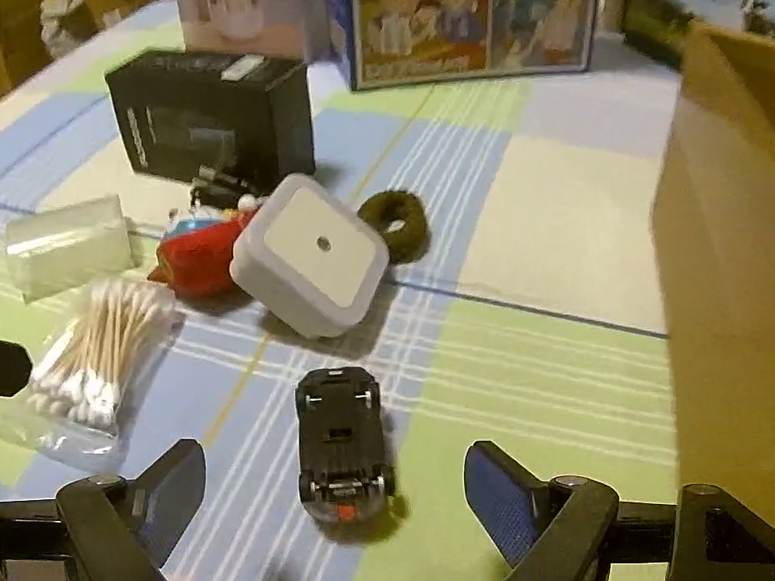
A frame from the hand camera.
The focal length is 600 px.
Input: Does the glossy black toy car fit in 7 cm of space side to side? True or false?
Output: true
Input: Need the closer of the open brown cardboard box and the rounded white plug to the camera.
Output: the open brown cardboard box
